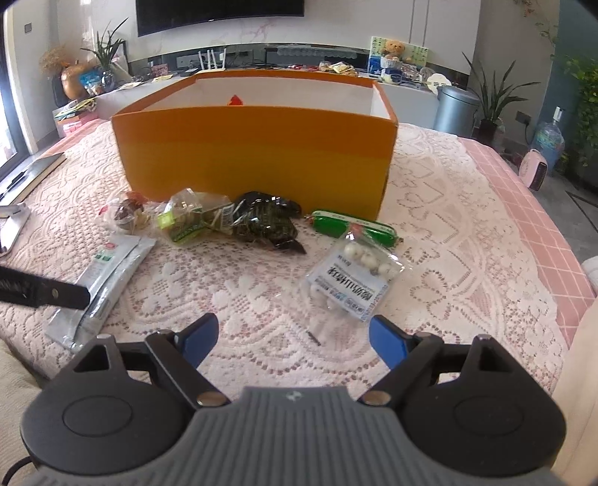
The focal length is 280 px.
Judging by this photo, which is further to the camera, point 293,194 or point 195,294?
point 293,194

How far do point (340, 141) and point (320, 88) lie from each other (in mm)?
208

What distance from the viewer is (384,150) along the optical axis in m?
0.221

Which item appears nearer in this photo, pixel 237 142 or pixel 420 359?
pixel 420 359

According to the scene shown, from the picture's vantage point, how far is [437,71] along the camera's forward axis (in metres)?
1.423

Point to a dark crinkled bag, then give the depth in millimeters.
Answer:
[265,222], 241 millimeters

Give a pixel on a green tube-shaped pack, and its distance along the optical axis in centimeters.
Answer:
[351,226], 25.3 centimeters

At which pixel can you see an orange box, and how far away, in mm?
(258, 153), 242 mm

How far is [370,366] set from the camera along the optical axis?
0.590ft

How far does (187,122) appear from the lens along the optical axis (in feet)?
0.741

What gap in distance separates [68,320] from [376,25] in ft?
6.478

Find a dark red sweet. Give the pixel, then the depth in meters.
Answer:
(125, 215), 0.259 meters

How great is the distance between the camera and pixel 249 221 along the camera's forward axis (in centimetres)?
24.6

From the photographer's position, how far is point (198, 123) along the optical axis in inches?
8.90

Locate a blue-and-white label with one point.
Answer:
[351, 279]

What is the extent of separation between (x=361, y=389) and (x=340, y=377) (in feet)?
0.054

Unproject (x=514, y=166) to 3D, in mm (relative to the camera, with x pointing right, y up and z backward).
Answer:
(1475, 590, -1429)

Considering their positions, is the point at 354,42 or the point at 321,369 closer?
the point at 321,369

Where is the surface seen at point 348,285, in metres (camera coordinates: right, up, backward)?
(0.037, -0.025, -0.206)

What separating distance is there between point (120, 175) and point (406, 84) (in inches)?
65.49

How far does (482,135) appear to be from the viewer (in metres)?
1.478

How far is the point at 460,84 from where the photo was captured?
1.444m

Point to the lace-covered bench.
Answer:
(449, 209)
